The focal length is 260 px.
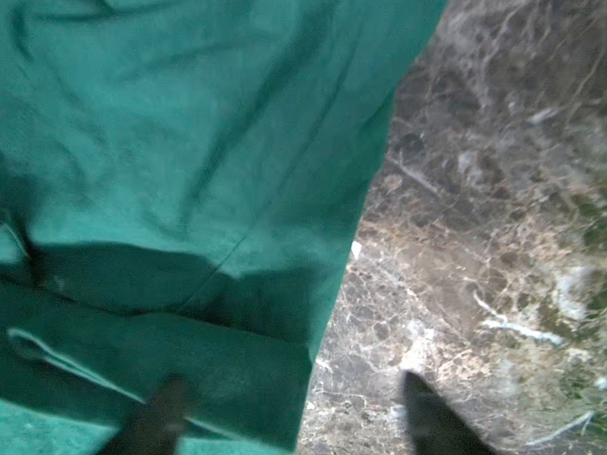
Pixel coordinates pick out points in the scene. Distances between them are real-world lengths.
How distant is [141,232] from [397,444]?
7.68 inches

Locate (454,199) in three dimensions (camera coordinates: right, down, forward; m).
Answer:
(0.076, -0.013, 0.139)

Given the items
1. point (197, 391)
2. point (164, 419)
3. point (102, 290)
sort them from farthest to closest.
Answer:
point (102, 290)
point (197, 391)
point (164, 419)

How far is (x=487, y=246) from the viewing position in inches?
5.70

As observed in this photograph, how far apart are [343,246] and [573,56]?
0.132m

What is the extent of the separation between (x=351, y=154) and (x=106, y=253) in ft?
0.425

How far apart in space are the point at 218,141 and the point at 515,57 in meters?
0.140

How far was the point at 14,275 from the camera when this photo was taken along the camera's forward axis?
12.4 cm

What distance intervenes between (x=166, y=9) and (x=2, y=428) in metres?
0.213

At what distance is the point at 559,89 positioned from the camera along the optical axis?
130mm

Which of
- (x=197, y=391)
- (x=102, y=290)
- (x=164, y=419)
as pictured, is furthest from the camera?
(x=102, y=290)

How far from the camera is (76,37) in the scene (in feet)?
0.347

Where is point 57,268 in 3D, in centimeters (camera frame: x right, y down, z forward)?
(-12.4, 1.9, 12.7)

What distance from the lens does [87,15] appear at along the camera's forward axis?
0.345ft

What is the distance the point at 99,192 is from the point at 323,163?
10.6 cm

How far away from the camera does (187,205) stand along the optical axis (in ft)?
0.408

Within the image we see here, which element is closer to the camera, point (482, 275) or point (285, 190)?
point (285, 190)

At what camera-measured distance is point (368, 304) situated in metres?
0.149

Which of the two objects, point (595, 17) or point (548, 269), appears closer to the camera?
point (595, 17)

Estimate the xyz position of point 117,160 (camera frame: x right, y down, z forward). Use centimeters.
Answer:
(-8.6, -2.9, 11.8)

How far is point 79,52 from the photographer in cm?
10.7

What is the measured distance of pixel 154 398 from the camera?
0.075m
